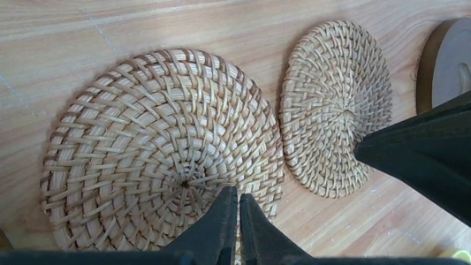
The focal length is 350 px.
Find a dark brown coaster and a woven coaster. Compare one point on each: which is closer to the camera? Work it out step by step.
Dark brown coaster: at (456, 64), depth: about 26.5 cm
Woven coaster: at (336, 100), depth: about 19.1 cm
Compare the depths: 19.1 < 26.5
Closer to the camera: woven coaster
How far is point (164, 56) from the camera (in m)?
0.131
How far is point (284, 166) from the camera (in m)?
0.181
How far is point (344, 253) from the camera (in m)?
0.219
